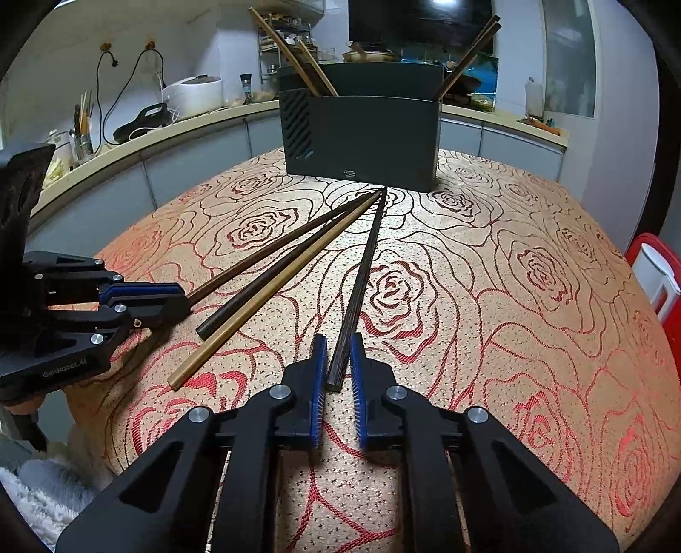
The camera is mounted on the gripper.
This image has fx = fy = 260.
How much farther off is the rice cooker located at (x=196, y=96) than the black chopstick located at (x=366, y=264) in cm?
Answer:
61.5
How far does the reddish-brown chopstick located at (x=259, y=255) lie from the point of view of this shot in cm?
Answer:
19.6
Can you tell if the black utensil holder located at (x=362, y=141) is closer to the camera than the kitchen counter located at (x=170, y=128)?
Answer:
Yes
